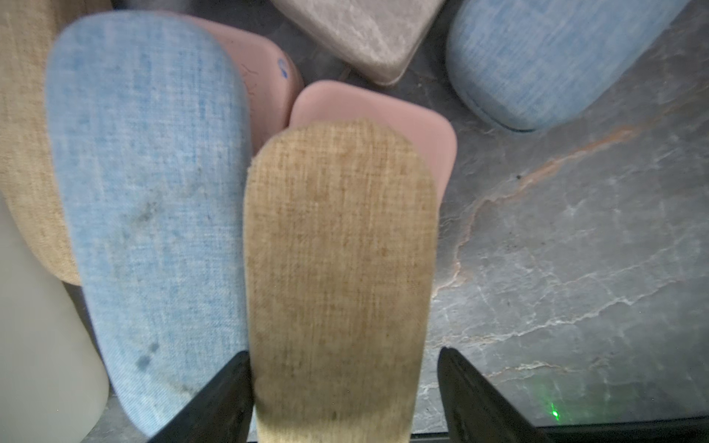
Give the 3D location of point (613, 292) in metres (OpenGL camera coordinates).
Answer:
(0.147, -0.037, -0.137)

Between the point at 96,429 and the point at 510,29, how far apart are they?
1.174ft

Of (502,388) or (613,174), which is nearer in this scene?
(613,174)

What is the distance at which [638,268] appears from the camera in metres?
0.133

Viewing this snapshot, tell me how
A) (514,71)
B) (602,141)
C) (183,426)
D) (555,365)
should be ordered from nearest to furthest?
1. (183,426)
2. (514,71)
3. (602,141)
4. (555,365)

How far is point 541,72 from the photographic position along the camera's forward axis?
0.086m

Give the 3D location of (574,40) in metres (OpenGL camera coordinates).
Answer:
(0.074, 0.055, -0.081)

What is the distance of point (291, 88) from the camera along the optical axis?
0.100 metres

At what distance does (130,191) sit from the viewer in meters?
0.077

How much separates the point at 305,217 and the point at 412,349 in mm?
52

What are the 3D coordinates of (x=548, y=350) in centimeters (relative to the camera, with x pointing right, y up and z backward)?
(12.1, -7.3, -14.9)

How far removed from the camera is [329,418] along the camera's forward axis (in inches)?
3.29

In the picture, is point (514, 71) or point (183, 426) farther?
point (514, 71)

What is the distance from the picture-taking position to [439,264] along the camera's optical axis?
14.2 centimetres

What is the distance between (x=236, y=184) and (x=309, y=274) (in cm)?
3.8

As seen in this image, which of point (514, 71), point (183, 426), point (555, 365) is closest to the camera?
point (183, 426)

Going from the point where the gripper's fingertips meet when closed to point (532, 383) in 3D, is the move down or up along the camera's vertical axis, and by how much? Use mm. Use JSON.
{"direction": "down", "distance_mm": 44}

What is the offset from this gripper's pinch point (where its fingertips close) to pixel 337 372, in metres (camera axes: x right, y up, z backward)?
(-0.004, 0.005, 0.015)

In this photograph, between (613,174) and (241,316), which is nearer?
(241,316)

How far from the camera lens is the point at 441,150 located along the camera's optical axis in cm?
10.1

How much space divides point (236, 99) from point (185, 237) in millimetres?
45

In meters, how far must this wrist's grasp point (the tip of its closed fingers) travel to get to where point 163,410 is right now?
0.076

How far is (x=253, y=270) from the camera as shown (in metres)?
0.074

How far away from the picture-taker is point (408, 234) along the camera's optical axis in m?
0.072

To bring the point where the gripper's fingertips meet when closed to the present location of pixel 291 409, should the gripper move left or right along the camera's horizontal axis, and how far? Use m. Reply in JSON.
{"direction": "left", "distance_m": 0.019}

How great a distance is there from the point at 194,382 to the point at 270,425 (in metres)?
0.035
